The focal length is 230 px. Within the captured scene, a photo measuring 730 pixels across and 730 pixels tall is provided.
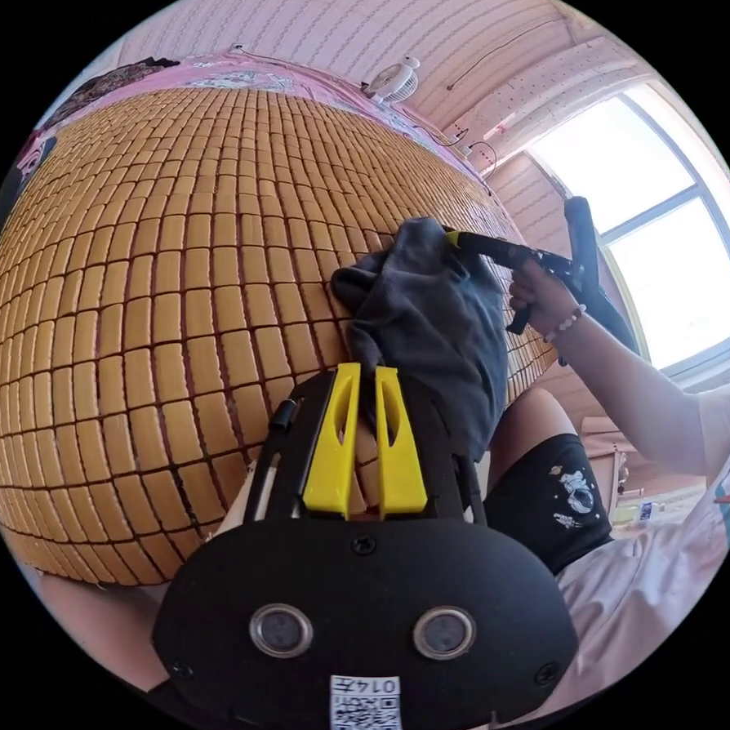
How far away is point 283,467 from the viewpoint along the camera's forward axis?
0.07m

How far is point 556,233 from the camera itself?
1.09 metres

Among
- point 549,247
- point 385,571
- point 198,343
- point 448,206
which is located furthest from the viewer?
point 549,247

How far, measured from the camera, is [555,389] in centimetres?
138.5

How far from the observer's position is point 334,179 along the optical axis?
0.856ft

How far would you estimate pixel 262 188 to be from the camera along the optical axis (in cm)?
19.4

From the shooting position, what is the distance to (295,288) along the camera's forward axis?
7.21 inches

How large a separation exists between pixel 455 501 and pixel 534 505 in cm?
30.7

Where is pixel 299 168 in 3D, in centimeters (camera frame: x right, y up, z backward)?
(-9.0, 26.2, -23.4)

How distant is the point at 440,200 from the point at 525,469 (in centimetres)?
57.1

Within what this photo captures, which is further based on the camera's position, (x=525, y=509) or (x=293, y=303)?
(x=525, y=509)

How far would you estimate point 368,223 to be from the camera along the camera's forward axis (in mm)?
260

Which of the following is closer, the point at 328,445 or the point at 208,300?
the point at 328,445

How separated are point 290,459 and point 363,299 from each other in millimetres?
160

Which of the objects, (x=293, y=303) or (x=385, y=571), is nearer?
(x=385, y=571)

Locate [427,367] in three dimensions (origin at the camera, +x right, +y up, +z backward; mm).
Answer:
(54, -2, -196)

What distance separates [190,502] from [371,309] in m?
0.20

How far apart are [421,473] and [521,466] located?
343 mm

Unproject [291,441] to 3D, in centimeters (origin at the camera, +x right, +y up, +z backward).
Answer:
(-2.7, -2.7, -7.8)

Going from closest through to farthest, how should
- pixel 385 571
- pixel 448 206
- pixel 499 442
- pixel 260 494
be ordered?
pixel 385 571 → pixel 260 494 → pixel 499 442 → pixel 448 206

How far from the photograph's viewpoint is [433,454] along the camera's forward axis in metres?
0.07

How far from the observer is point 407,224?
249 mm

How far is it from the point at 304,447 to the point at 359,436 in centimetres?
10.1
